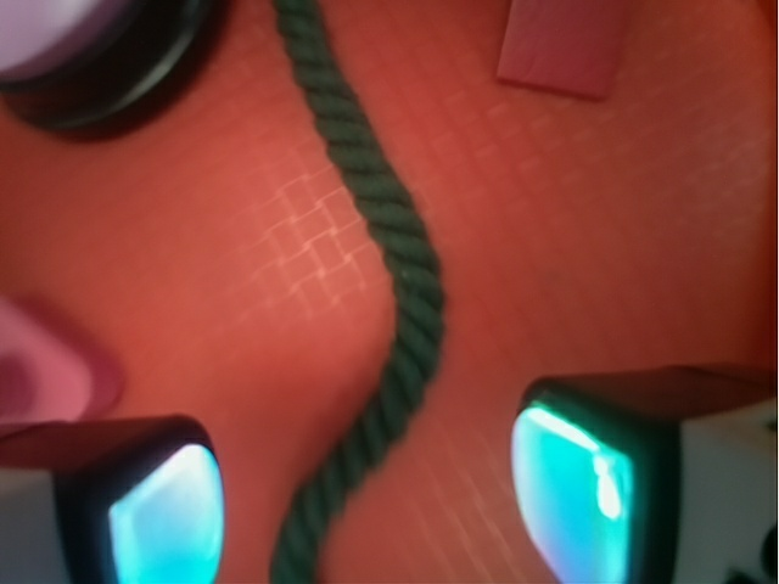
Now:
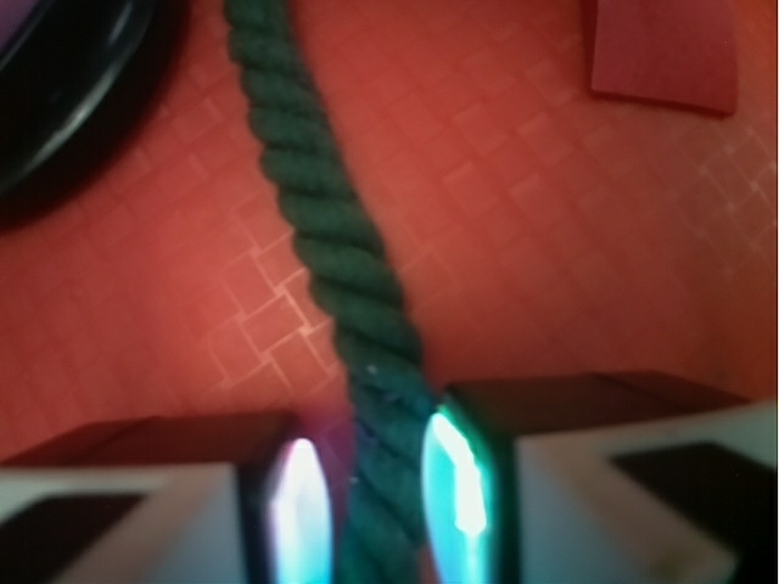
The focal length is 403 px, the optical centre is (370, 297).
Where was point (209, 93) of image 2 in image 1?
[245, 56]
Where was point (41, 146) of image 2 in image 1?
[135, 86]
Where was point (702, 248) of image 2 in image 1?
[557, 191]
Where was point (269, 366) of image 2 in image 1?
[271, 240]
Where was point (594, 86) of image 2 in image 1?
[499, 72]
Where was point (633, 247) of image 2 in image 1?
[508, 186]
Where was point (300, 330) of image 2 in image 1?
[291, 219]
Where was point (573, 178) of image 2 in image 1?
[476, 136]
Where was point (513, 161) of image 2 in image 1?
[437, 121]
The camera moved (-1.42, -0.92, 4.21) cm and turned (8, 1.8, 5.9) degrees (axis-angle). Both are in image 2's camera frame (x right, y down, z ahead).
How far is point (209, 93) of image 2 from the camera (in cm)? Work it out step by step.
Match in image 1: (245, 56)
Lens distortion: too large to triangulate
Depth ~ 7.3 cm
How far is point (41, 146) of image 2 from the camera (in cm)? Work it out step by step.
Match in image 1: (135, 86)
Lens distortion: too large to triangulate
Depth ~ 6.3 cm
